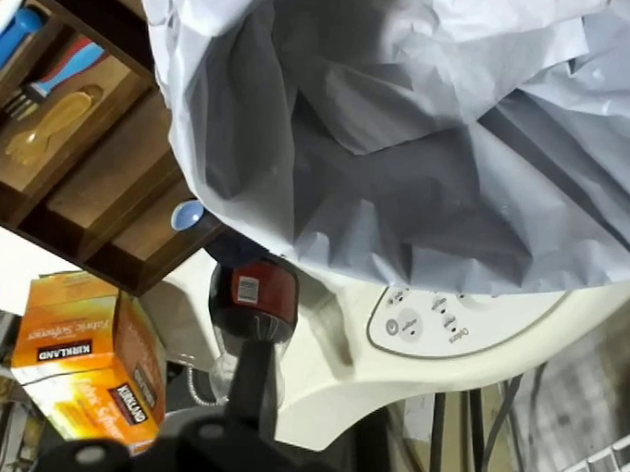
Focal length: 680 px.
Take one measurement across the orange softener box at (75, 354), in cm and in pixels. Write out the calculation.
Real size ≈ 17.7 cm
Opposite edges: (17, 343), (165, 373)
Size in pixels = √((165 - 17)² + (373 - 343)²) = 151 px
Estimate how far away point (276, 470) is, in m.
0.10
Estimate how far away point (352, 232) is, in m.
0.36
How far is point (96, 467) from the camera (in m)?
0.10
